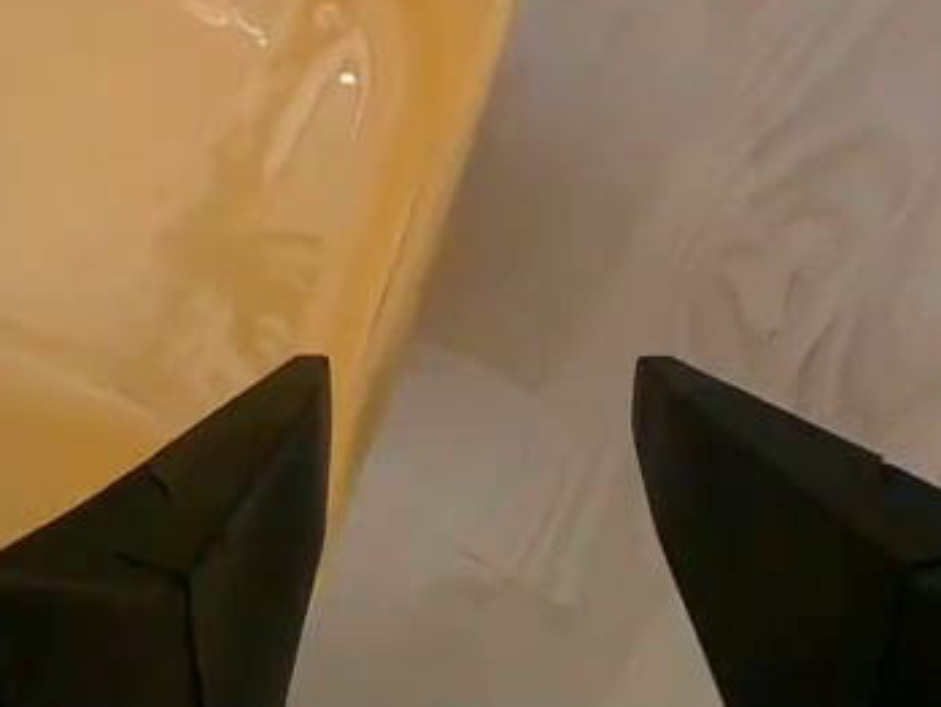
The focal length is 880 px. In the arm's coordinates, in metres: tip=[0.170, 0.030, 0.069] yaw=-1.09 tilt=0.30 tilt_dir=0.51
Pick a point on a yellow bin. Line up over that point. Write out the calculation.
Yellow bin: pixel (28, 20)
Going straight down, the gripper lands at: (469, 316)
Offset right in the picture ~ -0.094 m
Offset up in the picture ~ 0.065 m
Picture right, in the arm's axes = (cos(yaw), sin(yaw)) = (cos(-1.09), sin(-1.09)) = (0.462, -0.887)
Picture up, in the arm's axes = (-sin(yaw), cos(yaw)) = (0.887, 0.462)
Move = offset right * picture right + offset up * picture up = -0.094 * (0.462, -0.887) + 0.065 * (0.887, 0.462) = (0.014, 0.113) m
Target = tip + move = (0.170, 0.030) + (0.014, 0.113) = (0.184, 0.143) m
Length of the move = sqrt(0.014**2 + 0.113**2) = 0.114 m
Lined up before moving (within 0.02 m)? 0.114 >= 0.02, so no
